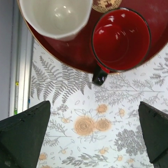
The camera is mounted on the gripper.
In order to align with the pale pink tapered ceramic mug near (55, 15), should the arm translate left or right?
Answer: With respect to the fingers, the pale pink tapered ceramic mug near (55, 15) is located on the left.
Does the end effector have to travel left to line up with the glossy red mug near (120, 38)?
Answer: no
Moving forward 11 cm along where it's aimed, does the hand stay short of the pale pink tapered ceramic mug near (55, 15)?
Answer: yes
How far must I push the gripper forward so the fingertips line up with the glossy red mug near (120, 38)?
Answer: The remaining forward travel before the fingers are even with the glossy red mug near (120, 38) is 17.7 cm.
